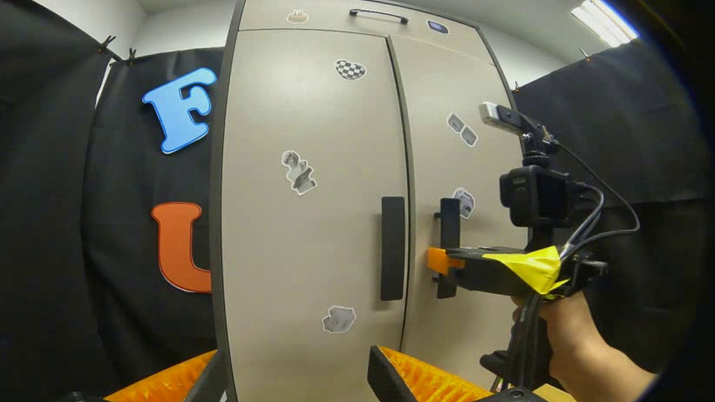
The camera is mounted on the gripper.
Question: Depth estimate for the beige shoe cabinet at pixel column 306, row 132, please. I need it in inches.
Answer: 13.4 inches

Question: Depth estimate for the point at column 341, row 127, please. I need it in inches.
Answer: 13.9 inches

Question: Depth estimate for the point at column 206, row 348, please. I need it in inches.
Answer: 23.2 inches

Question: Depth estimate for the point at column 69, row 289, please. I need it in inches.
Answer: 14.9 inches

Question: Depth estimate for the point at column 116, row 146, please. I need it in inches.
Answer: 23.5 inches

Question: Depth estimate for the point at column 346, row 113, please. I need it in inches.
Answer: 14.1 inches

